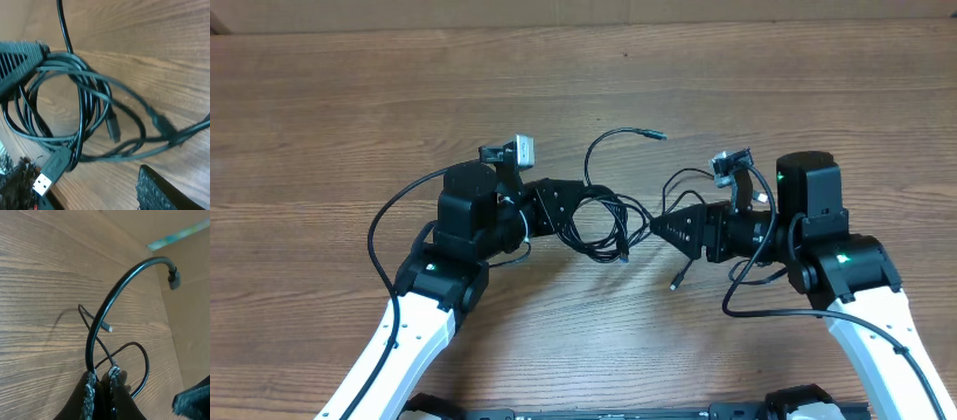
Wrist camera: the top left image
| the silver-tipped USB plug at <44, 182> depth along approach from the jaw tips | 44 millimeters |
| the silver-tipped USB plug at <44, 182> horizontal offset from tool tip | left: 36 millimeters |
